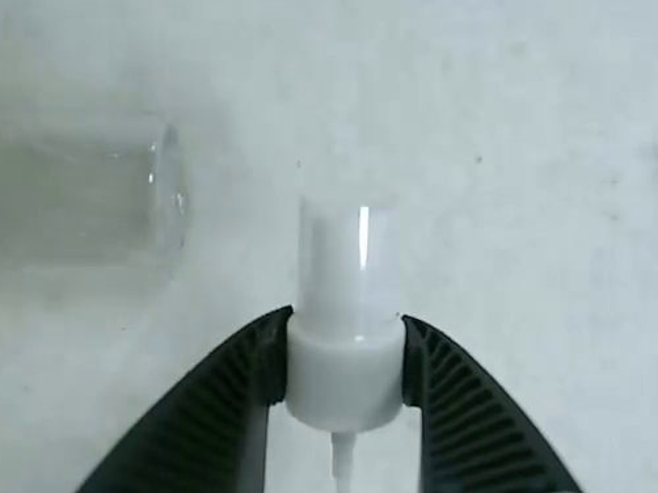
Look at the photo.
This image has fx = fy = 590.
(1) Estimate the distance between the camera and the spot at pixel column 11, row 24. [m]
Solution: 0.175 metres.
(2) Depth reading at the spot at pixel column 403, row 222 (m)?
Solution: 0.188 metres.
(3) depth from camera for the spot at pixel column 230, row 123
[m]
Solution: 0.181 metres.
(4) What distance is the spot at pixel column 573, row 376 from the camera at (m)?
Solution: 0.197 metres.
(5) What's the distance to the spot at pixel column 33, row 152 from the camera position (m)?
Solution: 0.180 metres.
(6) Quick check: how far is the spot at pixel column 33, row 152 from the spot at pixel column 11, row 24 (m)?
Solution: 0.036 metres.
